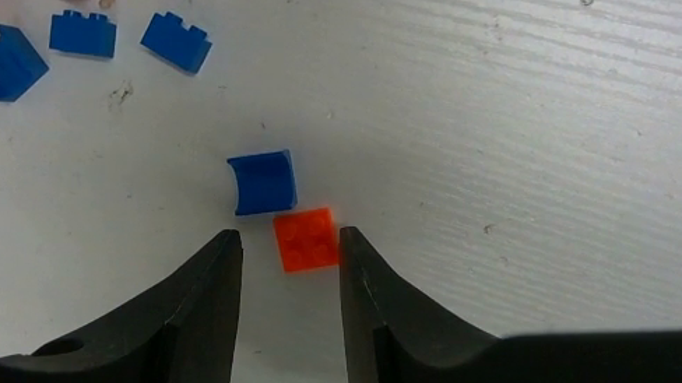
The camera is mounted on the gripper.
Should a gripper that must stay clear of the small blue brick located at (183, 46) avoid moving right from the small blue lego located at (9, 66), as seen by the camera? -> yes
Suppose a bug flipped the camera feed horizontally. Would the small blue brick located at (183, 46) then show up to the right or left of the small blue lego located at (9, 66)? -> left
